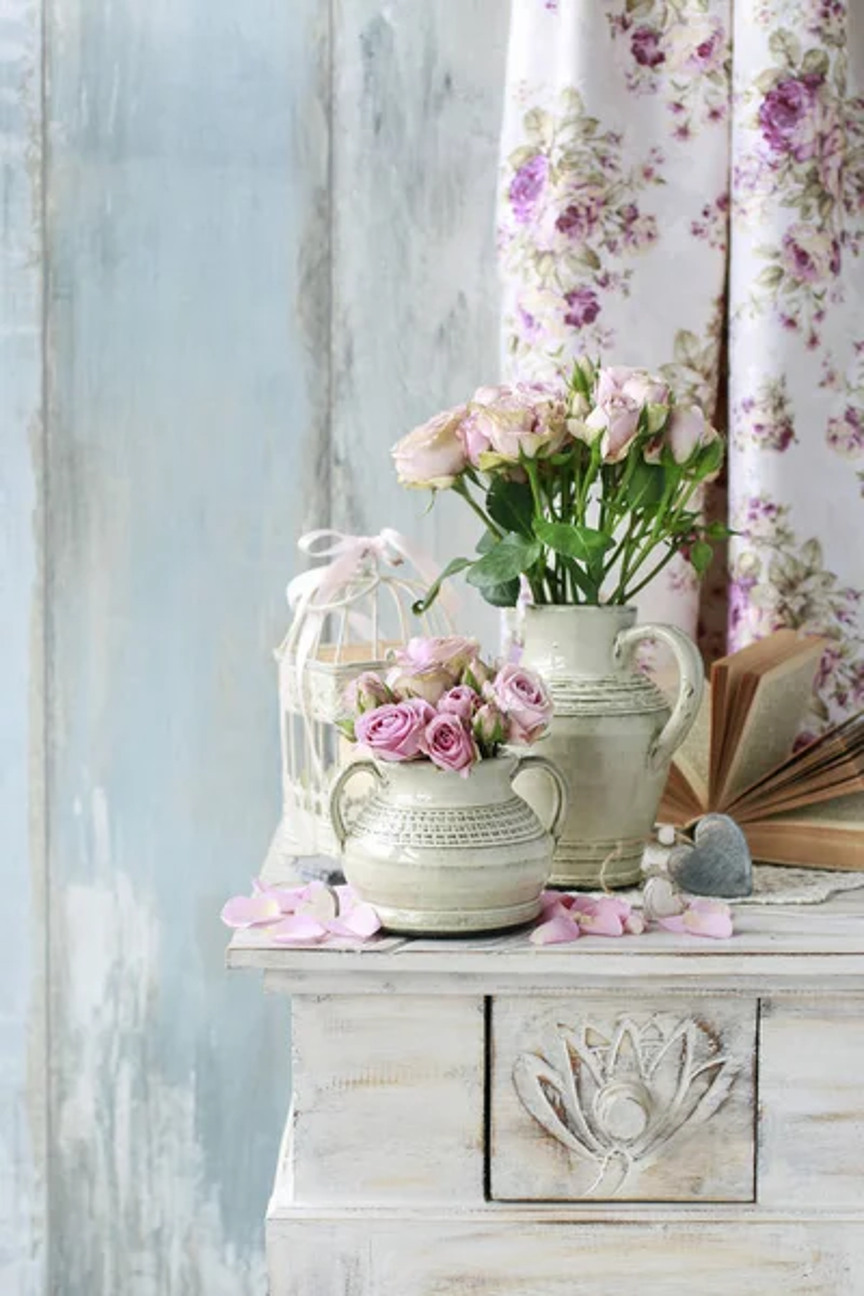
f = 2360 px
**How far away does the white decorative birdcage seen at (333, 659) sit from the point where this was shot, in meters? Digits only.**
1.742

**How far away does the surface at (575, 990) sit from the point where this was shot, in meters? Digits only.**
1.448

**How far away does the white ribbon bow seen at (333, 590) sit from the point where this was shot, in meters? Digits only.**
1.711

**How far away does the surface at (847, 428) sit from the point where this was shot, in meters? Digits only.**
1.870

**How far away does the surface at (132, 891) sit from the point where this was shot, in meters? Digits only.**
2.000

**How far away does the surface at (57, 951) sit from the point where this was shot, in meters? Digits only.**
1.999

